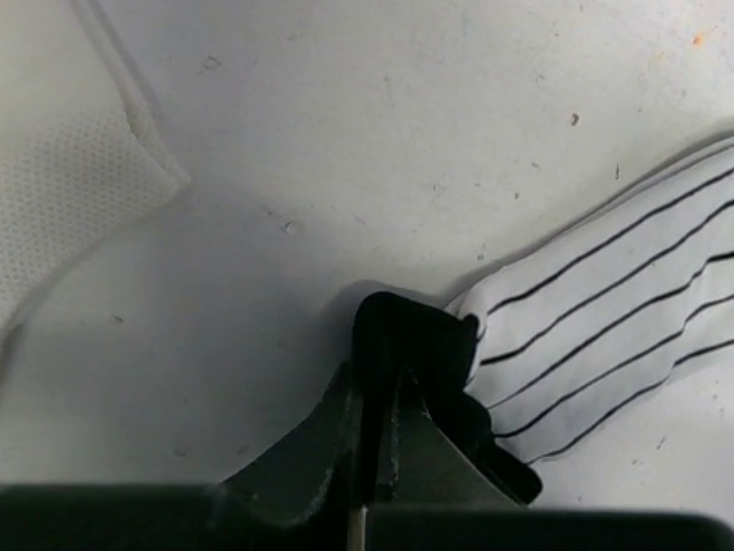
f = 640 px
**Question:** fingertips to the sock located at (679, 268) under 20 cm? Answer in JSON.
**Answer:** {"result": true}

